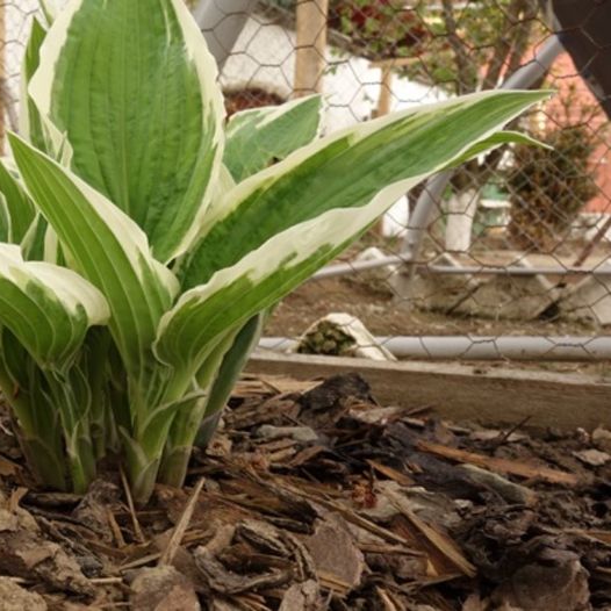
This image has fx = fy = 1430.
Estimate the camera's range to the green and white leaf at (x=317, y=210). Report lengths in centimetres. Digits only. 48.0
